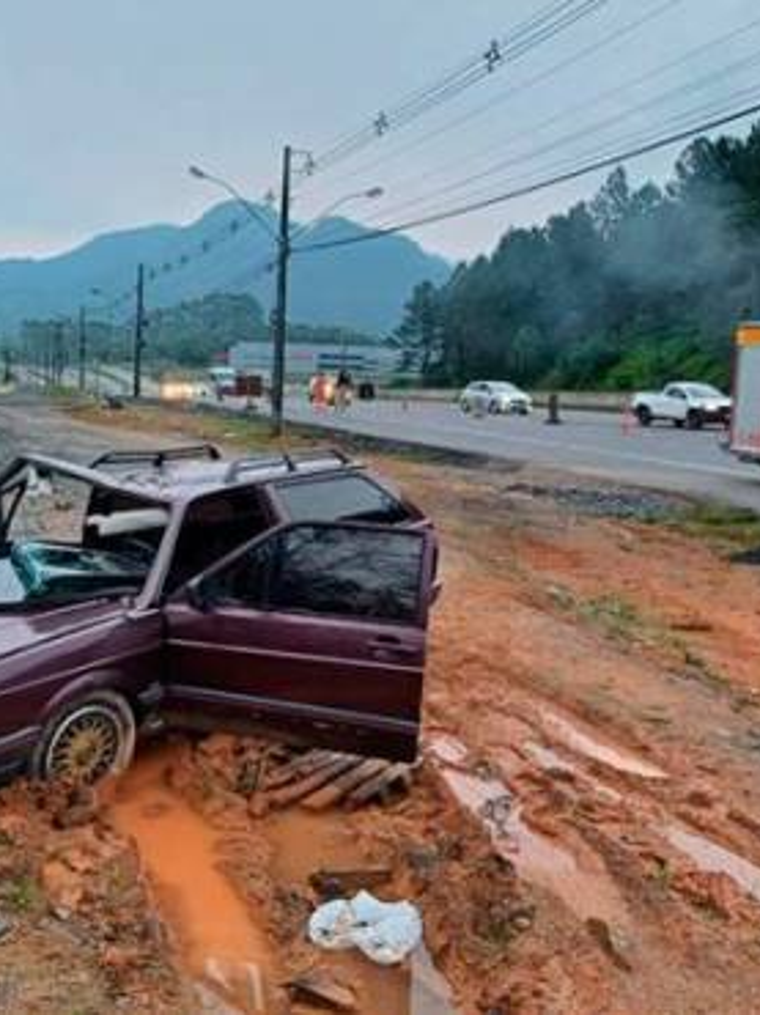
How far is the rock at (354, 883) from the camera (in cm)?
464.1
